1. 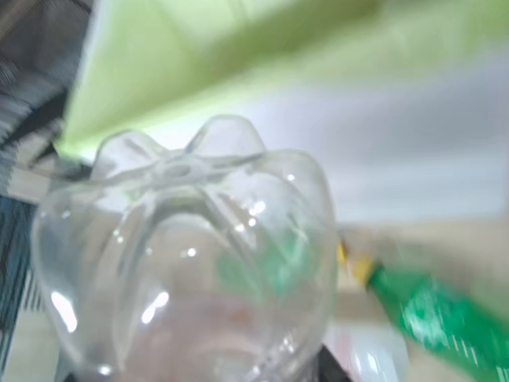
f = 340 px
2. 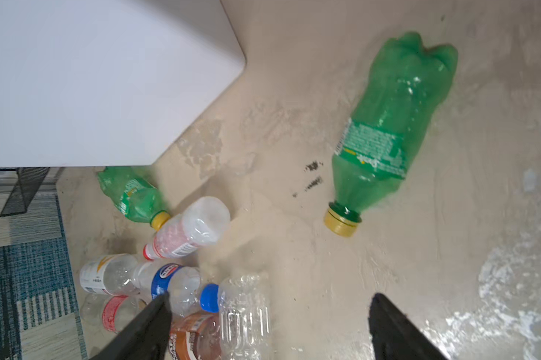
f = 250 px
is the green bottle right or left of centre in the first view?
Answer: right
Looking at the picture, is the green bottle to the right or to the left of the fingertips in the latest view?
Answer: right
